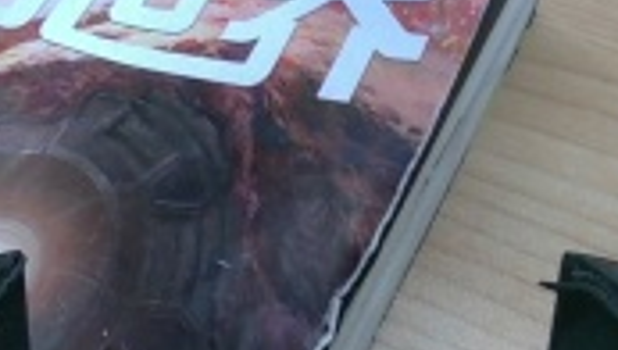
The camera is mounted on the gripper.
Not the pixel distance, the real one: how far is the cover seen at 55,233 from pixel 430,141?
About 6.5 cm

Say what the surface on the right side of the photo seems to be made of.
It seems to be made of light-coloured wood or a wood-look laminate.

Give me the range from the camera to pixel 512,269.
About 14.0 cm

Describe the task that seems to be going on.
The gripper seems to be approaching a book, perhaps to pick it up or move it.

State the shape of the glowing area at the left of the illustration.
It looks round, like part of a circle.

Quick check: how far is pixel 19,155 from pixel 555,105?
About 10.3 cm

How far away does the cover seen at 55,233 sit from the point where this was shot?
About 13.2 cm

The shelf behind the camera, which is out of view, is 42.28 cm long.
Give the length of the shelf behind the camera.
42.28 cm

